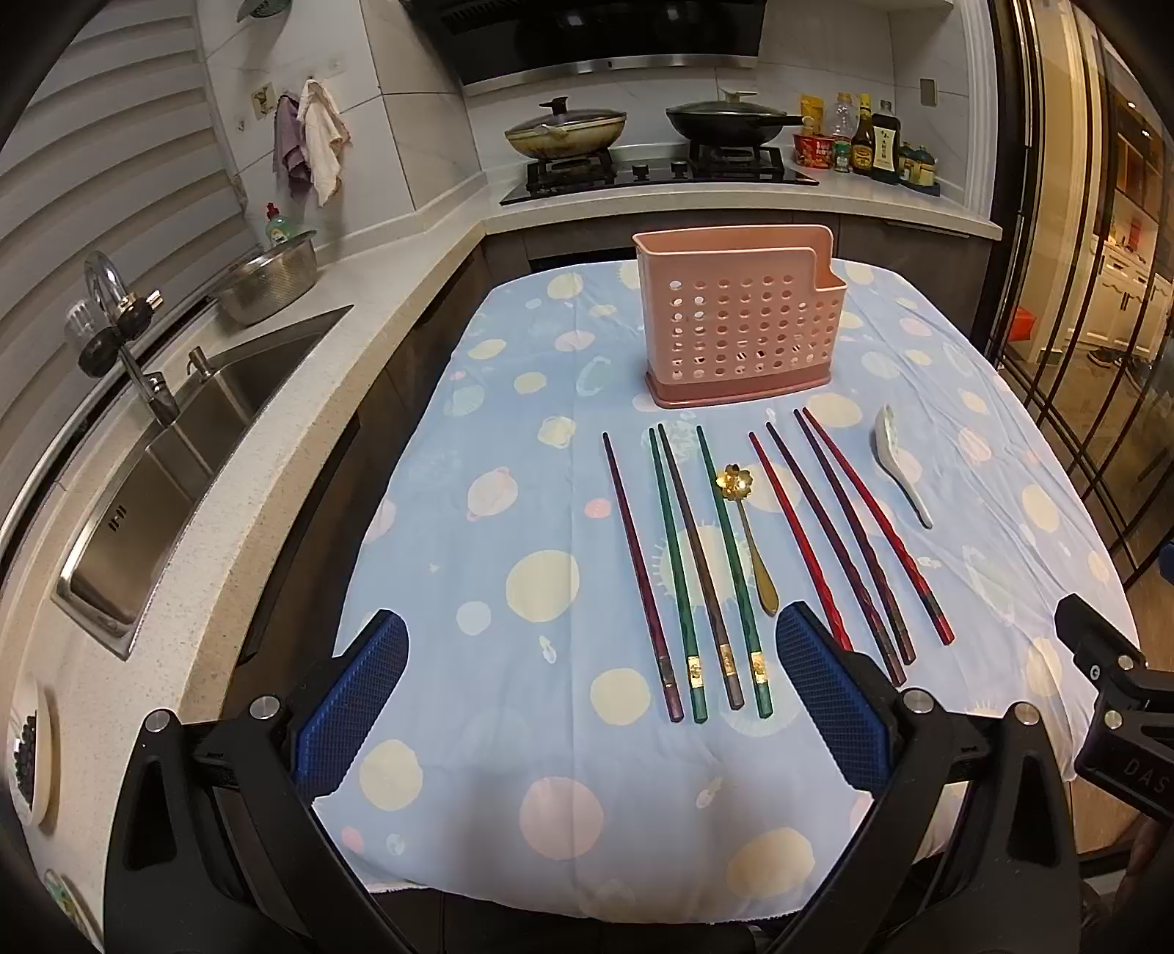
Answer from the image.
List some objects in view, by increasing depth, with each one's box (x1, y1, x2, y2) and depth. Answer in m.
- dark brown chopstick: [767, 422, 906, 686], 0.223 m
- dark brown chopstick: [658, 425, 745, 710], 0.223 m
- dark brown chopstick: [602, 432, 684, 722], 0.231 m
- green chopstick: [648, 429, 707, 724], 0.234 m
- green chopstick: [696, 426, 773, 719], 0.234 m
- dark brown chopstick: [794, 409, 916, 666], 0.234 m
- gold flower spoon: [716, 464, 779, 617], 0.321 m
- white ceramic spoon: [872, 404, 933, 529], 0.325 m
- pink plastic basket: [633, 225, 846, 407], 0.335 m
- metal pot: [666, 90, 803, 148], 0.803 m
- metal pot: [505, 96, 627, 160], 0.843 m
- sauce bottle: [851, 94, 875, 175], 0.871 m
- black gas stove: [501, 144, 819, 205], 0.981 m

